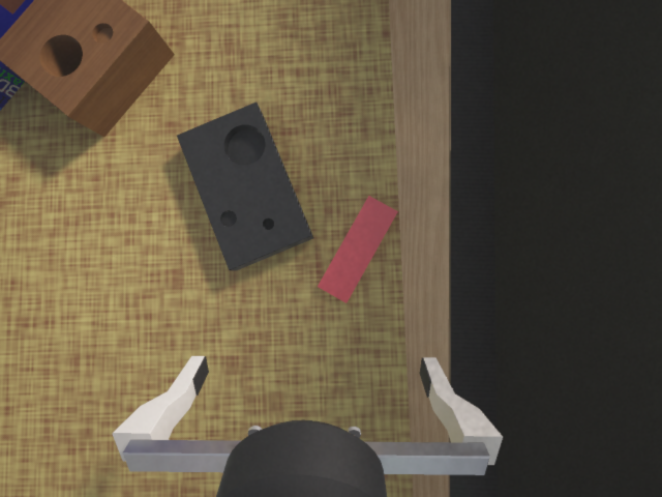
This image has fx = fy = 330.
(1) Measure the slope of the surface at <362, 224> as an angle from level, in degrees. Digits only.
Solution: 0
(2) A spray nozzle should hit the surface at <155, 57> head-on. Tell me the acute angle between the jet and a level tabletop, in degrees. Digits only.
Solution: 0
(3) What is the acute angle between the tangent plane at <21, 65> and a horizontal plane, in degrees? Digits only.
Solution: 0
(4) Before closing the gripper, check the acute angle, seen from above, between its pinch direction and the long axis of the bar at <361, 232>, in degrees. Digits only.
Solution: 61
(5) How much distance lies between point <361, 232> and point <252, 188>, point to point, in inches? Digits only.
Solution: 3
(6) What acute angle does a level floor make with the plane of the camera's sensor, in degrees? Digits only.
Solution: 5
